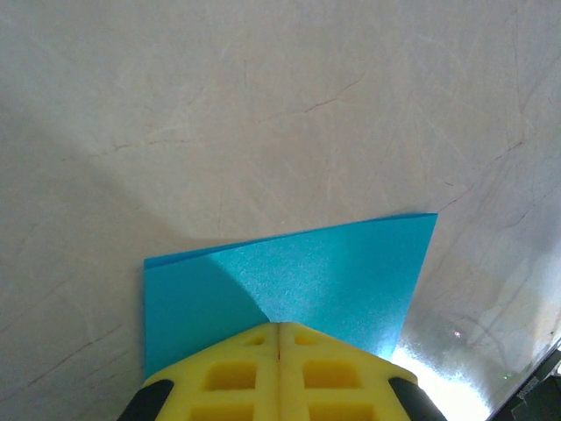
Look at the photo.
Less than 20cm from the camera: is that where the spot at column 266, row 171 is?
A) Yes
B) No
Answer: A) Yes
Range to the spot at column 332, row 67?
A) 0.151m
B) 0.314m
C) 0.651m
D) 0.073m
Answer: D) 0.073m
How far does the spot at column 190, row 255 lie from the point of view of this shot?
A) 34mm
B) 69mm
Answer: B) 69mm
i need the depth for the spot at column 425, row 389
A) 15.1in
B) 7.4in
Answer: B) 7.4in
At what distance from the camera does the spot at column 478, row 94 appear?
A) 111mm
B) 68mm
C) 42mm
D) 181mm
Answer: A) 111mm
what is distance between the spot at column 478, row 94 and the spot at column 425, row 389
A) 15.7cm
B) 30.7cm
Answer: A) 15.7cm
